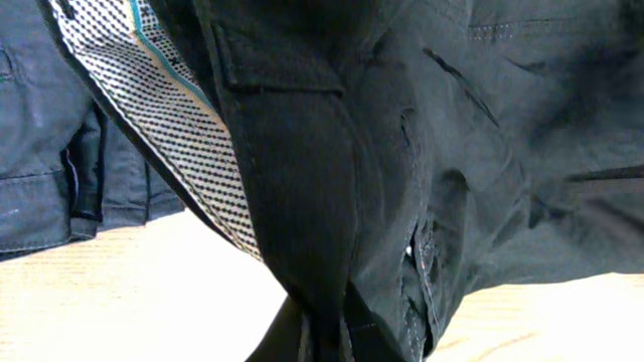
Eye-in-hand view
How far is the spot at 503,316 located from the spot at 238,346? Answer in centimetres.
24.6 centimetres

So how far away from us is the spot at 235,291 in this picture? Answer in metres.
0.256 metres

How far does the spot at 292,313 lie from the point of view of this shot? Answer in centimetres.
7.1 centimetres

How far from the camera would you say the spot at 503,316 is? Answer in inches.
12.2 inches

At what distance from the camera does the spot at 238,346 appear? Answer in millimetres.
266 millimetres

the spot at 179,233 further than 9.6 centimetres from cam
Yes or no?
yes

